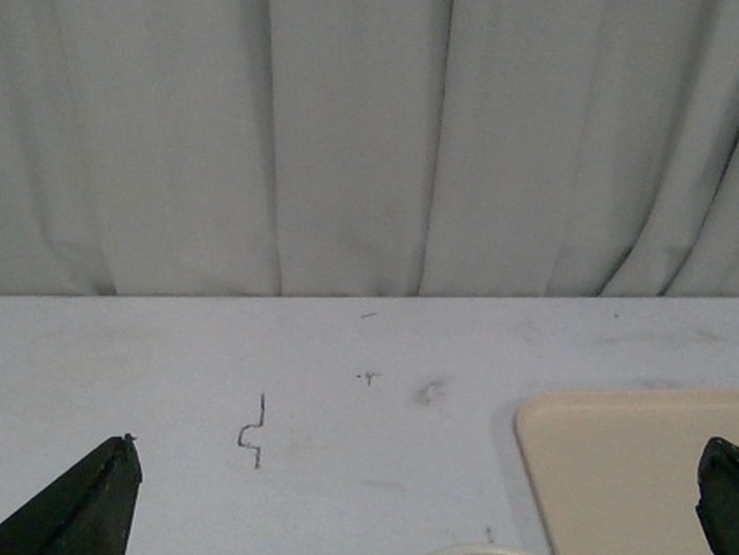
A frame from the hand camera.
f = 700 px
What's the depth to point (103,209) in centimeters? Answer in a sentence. From the lens, point (103,209) is about 53.6 centimetres away.
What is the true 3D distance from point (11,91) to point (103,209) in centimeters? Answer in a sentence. Measured in 3D, the distance from point (11,91) to point (103,209) is 10.6 centimetres.
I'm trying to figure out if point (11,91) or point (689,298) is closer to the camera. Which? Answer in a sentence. Checking point (11,91) against point (689,298), the one with less depth is point (11,91).
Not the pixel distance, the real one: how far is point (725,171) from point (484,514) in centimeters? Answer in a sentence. The distance from point (725,171) to point (484,514) is 32.7 centimetres.
